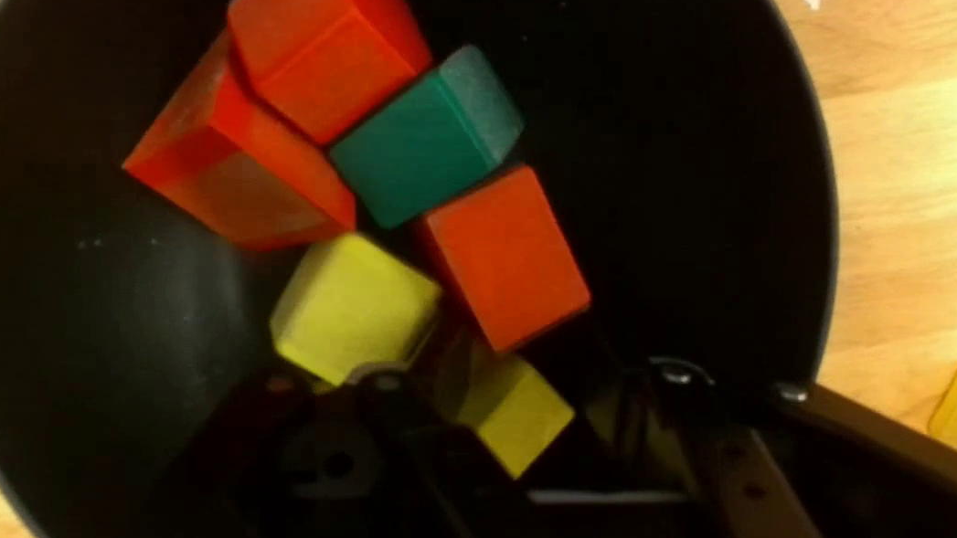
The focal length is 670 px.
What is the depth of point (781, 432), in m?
0.102
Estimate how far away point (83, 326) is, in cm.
13.8
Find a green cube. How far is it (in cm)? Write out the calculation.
Position in the image: (420, 146)
Endpoints: (397, 95), (466, 191)
Size in pixels = sqrt((466 - 397)^2 + (191 - 95)^2) = 118 px
Actual size: about 2.4 cm
Depth = focal length * actual size / size in pixels = 670 * 2.4 / 118 = 13.6 cm
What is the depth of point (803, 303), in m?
0.136
